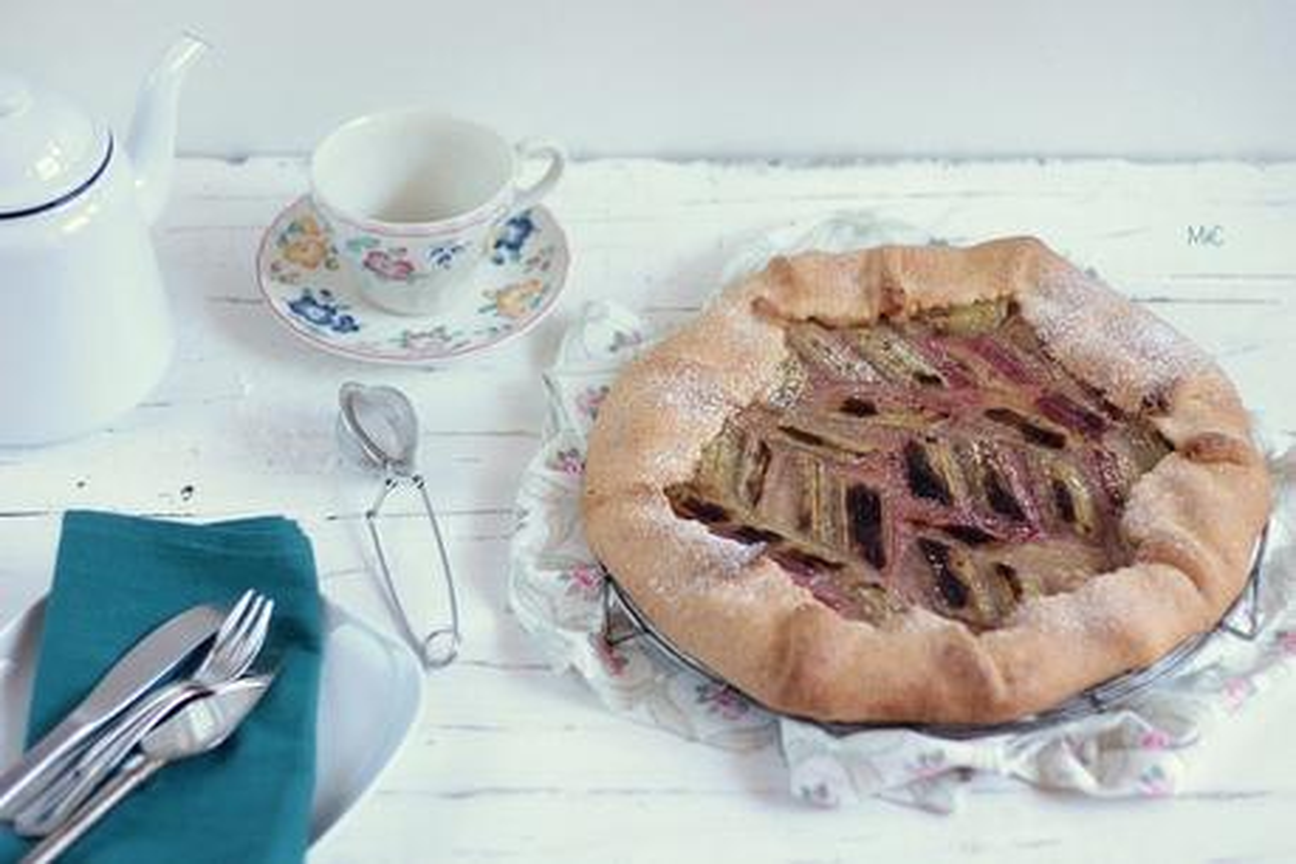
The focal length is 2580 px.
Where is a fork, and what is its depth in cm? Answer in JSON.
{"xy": [151, 715], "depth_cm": 103.6}
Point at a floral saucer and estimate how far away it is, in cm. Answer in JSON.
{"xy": [408, 337], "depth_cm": 127.6}
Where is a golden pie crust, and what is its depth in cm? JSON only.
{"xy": [924, 645], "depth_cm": 105.8}
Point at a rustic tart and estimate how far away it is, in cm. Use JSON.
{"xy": [924, 487], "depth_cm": 116.4}
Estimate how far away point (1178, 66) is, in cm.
139.8
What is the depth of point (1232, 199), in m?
1.408
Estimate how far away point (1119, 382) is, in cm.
120.4
